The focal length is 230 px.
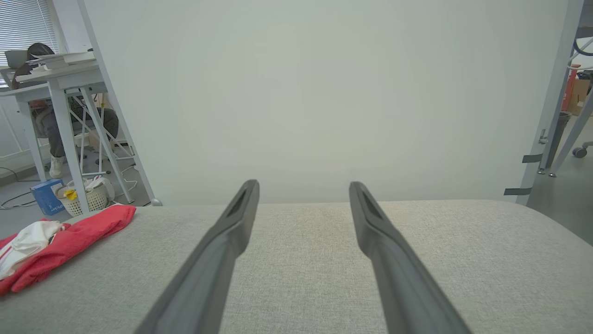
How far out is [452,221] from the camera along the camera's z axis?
365mm

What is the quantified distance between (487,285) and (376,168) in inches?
14.46

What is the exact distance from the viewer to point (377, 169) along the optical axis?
1.955 ft

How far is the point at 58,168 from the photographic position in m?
1.76

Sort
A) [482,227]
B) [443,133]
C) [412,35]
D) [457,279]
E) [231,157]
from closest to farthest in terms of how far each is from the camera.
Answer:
[457,279]
[482,227]
[412,35]
[443,133]
[231,157]

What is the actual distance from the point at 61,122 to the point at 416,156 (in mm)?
1336

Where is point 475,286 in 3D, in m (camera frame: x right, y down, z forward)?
(0.206, 0.138, 0.252)

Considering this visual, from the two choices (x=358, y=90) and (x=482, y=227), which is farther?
(x=358, y=90)

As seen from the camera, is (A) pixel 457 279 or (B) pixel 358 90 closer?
(A) pixel 457 279

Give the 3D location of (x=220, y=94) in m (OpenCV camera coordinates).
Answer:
(-0.198, -0.188, 0.599)

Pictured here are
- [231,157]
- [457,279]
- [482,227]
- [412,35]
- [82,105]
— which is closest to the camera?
[457,279]

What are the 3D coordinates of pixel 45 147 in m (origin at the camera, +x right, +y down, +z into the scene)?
(-2.351, -0.169, 2.037)

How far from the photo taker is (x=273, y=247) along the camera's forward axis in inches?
13.43

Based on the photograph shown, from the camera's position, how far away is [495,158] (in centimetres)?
53.5

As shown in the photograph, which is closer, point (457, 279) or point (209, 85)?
point (457, 279)

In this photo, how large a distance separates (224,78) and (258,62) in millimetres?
100

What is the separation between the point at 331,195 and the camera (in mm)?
647

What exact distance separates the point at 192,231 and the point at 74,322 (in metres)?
0.18

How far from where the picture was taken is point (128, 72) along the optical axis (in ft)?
2.06

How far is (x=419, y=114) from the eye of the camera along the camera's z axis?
1.730ft

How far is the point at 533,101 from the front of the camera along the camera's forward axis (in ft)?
1.56

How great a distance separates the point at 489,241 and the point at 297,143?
43.4cm

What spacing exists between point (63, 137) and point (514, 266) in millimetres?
1444
